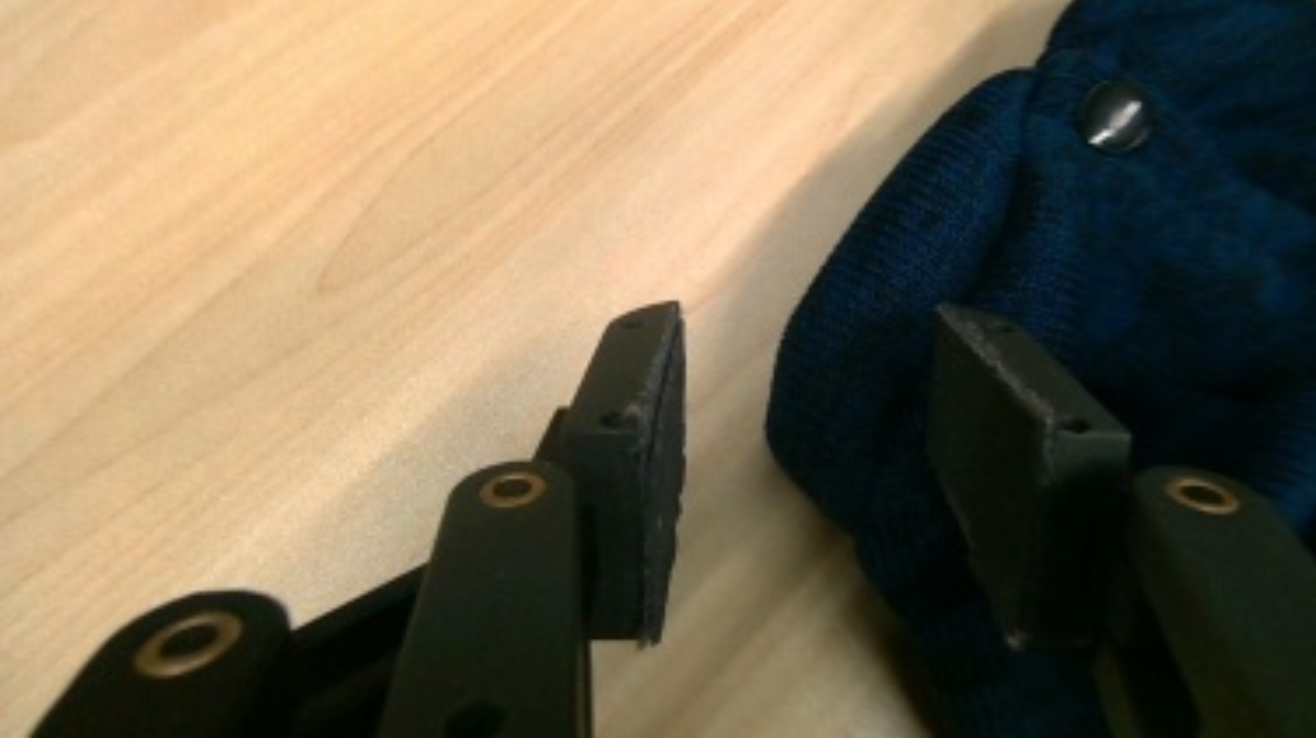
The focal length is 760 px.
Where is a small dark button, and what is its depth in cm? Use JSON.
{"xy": [1114, 124], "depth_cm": 11.5}
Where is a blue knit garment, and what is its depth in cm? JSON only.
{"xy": [1240, 267], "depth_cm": 10.6}
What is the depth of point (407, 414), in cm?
13.9
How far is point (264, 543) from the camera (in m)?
0.13
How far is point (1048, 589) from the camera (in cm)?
7.3
